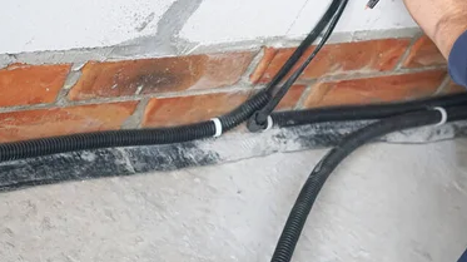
what depth is the red brick near column 159, row 75 at
Use metres.
Answer: ~1.85 meters
From the camera, how far is the spot at column 59, row 109? Use metres.
Answer: ~1.82 meters
How far is the spot at column 232, row 64 from where the picture was taken? Use metres.
Answer: ~1.90 meters
Distance of the red brick near column 159, row 75 relative to the spot at column 59, row 109? Use metres.
Answer: ~0.14 meters
Need depth of the spot at column 430, row 228 from the camera. Use metres.
Answer: ~2.05 meters
Give an estimate of the distance between the spot at column 232, row 64 and the spot at column 63, row 80. Use metres.
Answer: ~0.25 meters
What's the camera depth reading for the spot at column 63, row 80? Use metres.
Answer: ~1.77 meters
